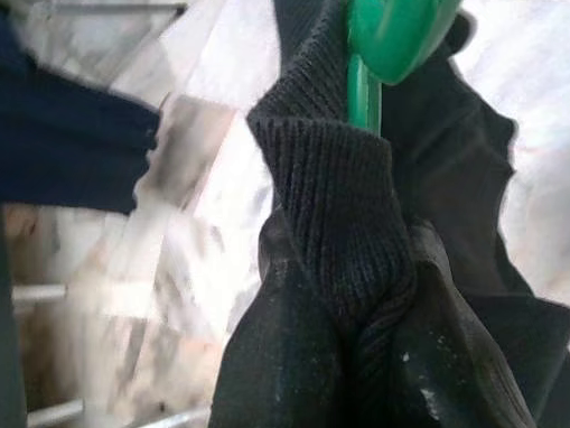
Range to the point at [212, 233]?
The point at [212, 233] sits about 1.11 m away.
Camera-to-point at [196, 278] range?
1.14 m, roughly.
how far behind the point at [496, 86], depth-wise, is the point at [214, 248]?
0.35 m more distance.
